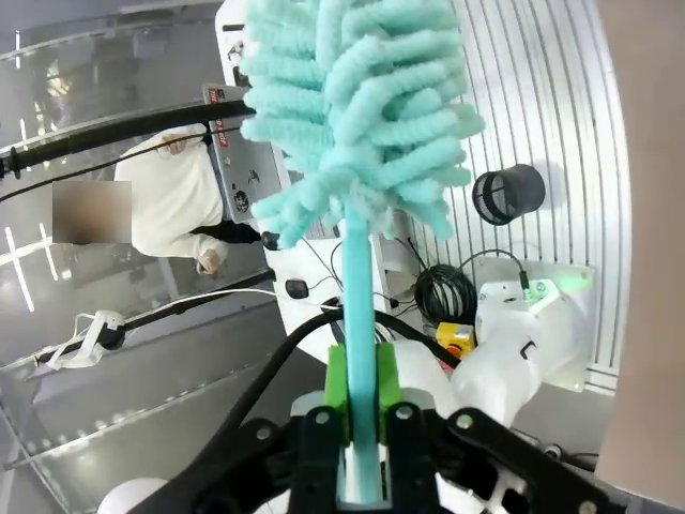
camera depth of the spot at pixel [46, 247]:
1.87 meters.
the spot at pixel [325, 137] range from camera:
0.11 meters.
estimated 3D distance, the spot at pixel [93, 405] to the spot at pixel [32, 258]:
1.01 meters.
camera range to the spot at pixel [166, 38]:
2.21 meters.
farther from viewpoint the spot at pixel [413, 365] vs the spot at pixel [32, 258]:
The spot at pixel [32, 258].
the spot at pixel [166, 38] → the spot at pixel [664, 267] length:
2.97 meters.
